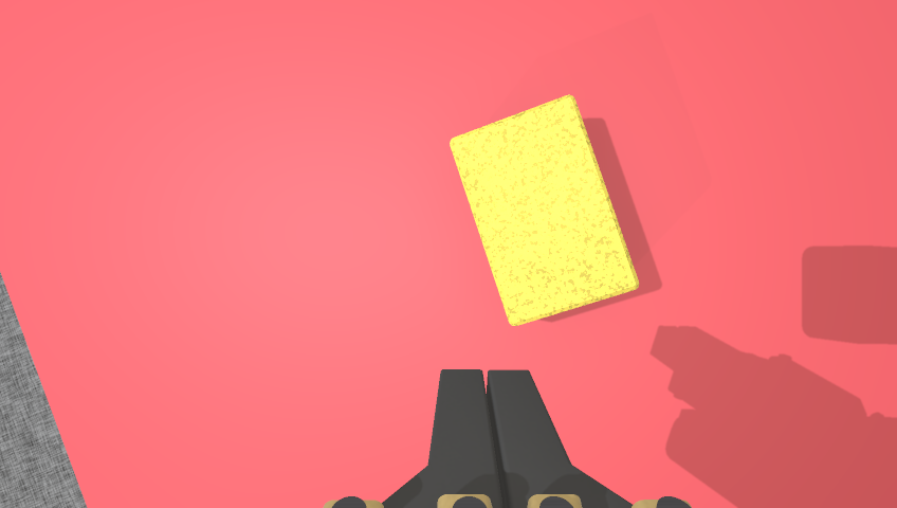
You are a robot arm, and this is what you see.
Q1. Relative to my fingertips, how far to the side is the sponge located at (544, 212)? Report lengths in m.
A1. Best guess: 0.038 meters right.

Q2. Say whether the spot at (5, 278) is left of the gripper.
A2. Yes.

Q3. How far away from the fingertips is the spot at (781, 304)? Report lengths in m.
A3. The fingertips are 0.201 meters from the spot at (781, 304).

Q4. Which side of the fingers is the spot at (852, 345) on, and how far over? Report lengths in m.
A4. That's 0.189 meters right.

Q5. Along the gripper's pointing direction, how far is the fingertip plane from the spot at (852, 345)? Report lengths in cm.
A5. 10.6 centimeters ahead.

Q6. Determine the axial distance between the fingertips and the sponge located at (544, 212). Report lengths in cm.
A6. Close to 11.6 centimeters.

